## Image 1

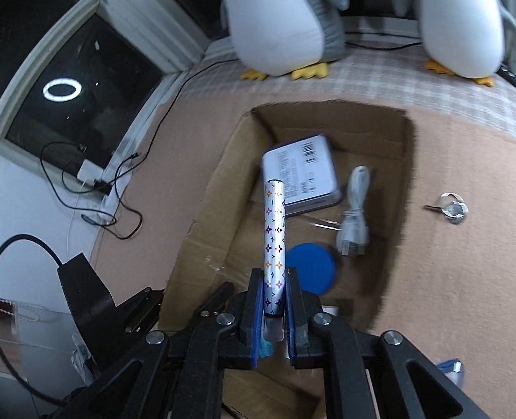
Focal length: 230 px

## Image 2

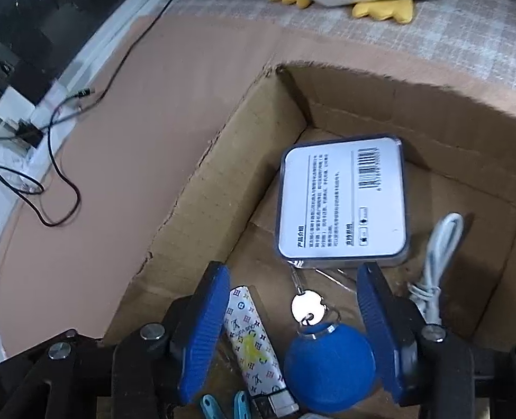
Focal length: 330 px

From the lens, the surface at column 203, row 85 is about 29.6 centimetres away.
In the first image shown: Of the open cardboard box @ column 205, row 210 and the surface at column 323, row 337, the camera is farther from the open cardboard box @ column 205, row 210.
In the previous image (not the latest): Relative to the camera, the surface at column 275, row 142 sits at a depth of 26.9 centimetres.
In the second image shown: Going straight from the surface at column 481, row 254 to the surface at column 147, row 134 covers 29.9 centimetres.
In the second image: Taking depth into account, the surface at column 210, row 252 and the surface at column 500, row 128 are 17.6 centimetres apart.
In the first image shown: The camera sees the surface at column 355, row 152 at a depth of 21.2 centimetres.
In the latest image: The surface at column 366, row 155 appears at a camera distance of 16.6 centimetres.
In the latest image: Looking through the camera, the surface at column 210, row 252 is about 20.4 centimetres away.
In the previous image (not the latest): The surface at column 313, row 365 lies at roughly 6.3 centimetres from the camera.
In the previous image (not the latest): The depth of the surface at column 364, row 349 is 6.2 centimetres.
